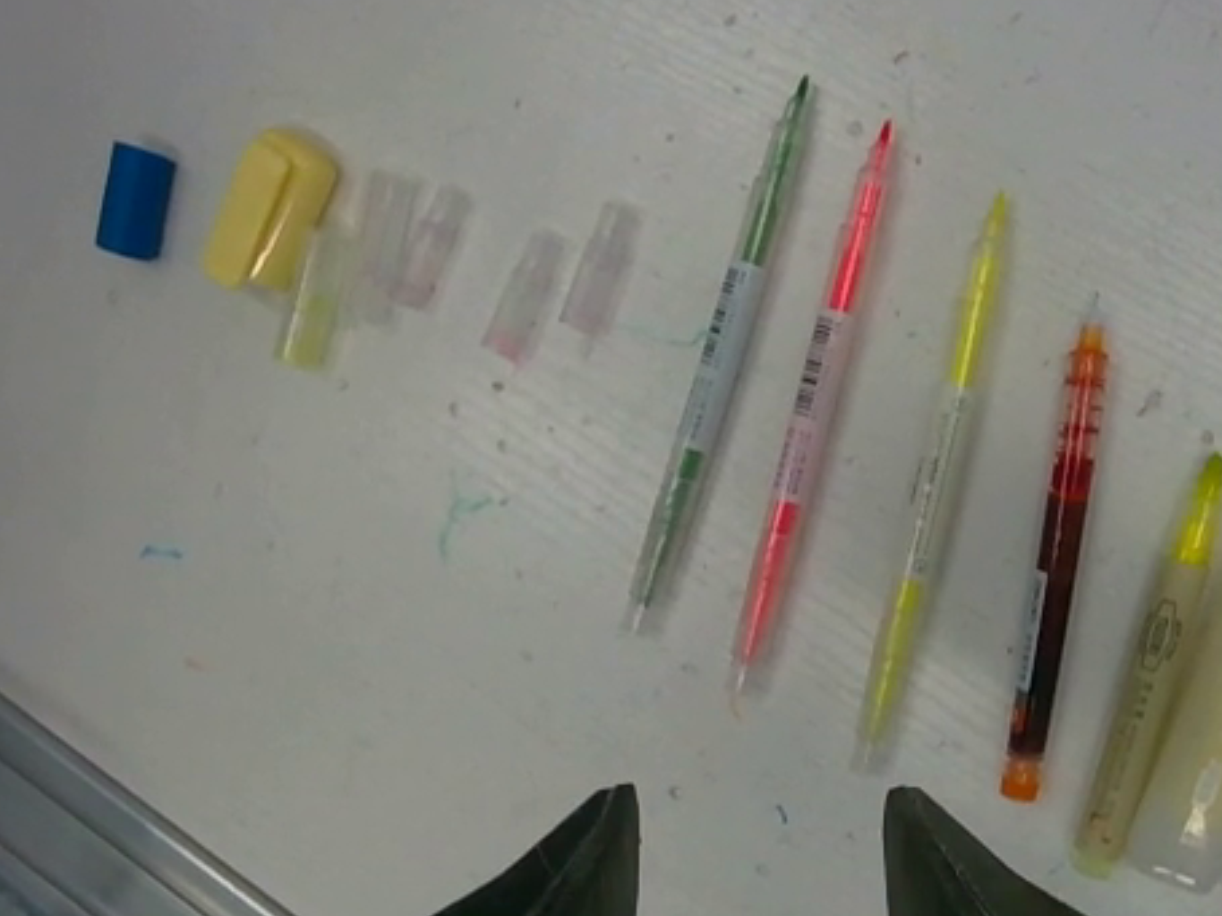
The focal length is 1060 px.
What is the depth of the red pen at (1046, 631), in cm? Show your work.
Real span ≈ 11.6 cm
Endpoints: (1019, 802), (1095, 324)
Span in the image = √((1095 - 1019)² + (802 - 324)²) = 484 px
Depth = focal length · real span / span in the image = 1060 · 11.6 / 484 = 25.4 cm
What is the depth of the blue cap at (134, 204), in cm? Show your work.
Real span ≈ 3.0 cm
Endpoints: (126, 255), (144, 149)
Span in the image = √((144 - 126)² + (255 - 149)²) = 108 px
Depth = focal length · real span / span in the image = 1060 · 3.0 / 108 = 29.4 cm
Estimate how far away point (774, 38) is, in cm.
25.4
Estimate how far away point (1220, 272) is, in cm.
23.6
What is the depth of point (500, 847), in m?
0.315
